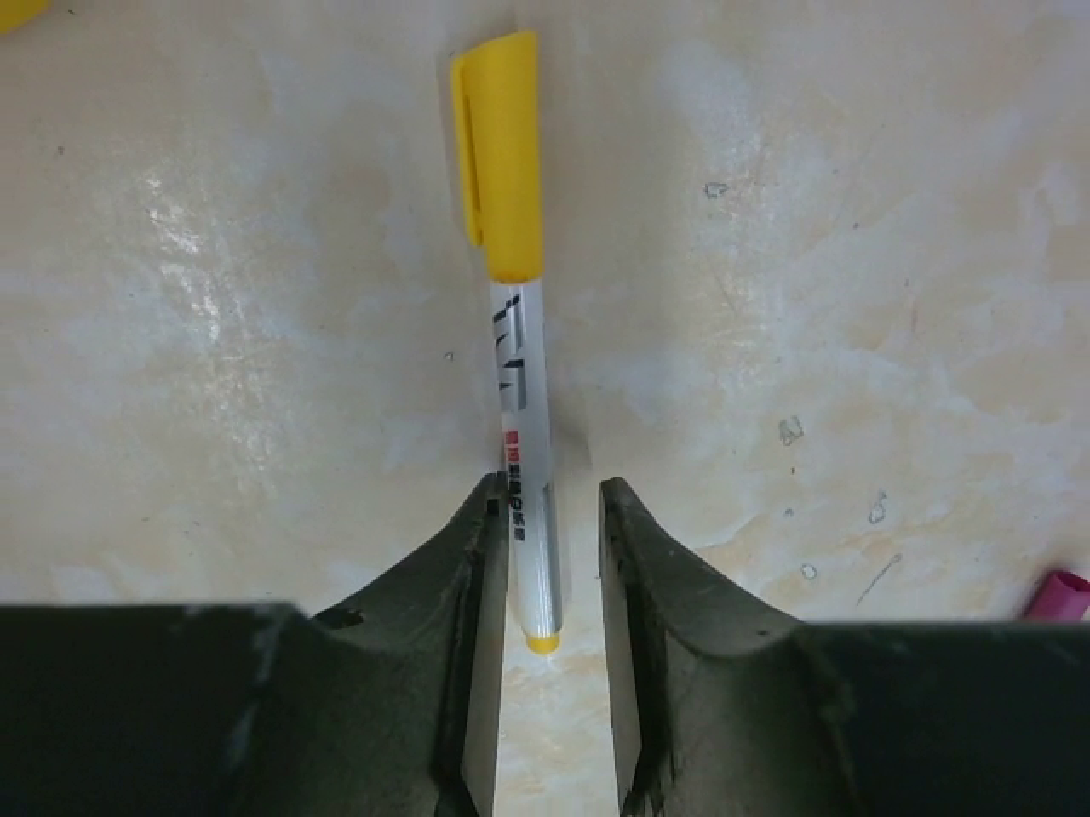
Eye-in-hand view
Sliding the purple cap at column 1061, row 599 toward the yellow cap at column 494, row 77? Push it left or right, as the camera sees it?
left
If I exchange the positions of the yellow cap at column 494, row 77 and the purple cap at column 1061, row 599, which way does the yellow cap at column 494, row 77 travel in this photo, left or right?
right
